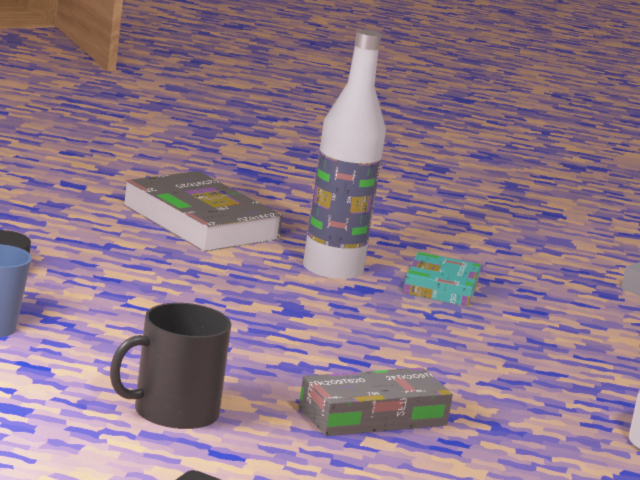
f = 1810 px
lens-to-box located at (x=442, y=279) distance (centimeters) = 220
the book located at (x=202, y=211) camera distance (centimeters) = 228
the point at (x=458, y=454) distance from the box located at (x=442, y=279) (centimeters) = 42
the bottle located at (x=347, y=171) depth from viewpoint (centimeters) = 217
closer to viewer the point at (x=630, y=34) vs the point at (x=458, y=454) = point at (x=458, y=454)
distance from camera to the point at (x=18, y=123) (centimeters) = 263
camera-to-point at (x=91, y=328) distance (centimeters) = 197
